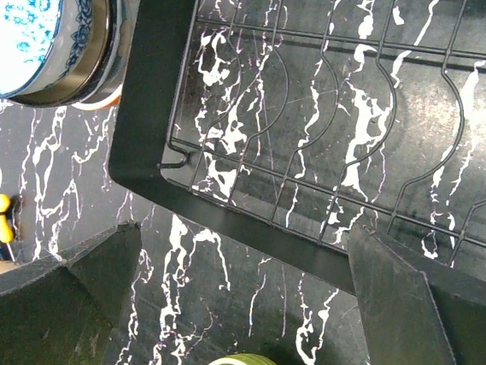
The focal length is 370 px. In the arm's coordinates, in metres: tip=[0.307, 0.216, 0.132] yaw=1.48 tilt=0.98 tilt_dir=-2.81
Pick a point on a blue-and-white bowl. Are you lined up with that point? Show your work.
Blue-and-white bowl: pixel (12, 31)
Going straight down, the gripper lands at: (336, 208)
Gap right in the picture ≈ -0.182 m
Gap up in the picture ≈ 0.118 m
Picture right, in the arm's axes = (cos(yaw), sin(yaw)) = (cos(1.48), sin(1.48)) = (0.091, 0.996)
Picture up, in the arm's axes = (-sin(yaw), cos(yaw)) = (-0.996, 0.091)
Move = gap right × picture right + gap up × picture up = -0.182 × (0.091, 0.996) + 0.118 × (-0.996, 0.091) = (-0.134, -0.171) m
Goal = tip + move = (0.307, 0.216) + (-0.134, -0.171) = (0.173, 0.045) m
Distance to move = √((-0.134)² + (-0.171)²) = 0.217 m
Lined up (within 0.02 m)? 0.217 ≥ 0.02, so no
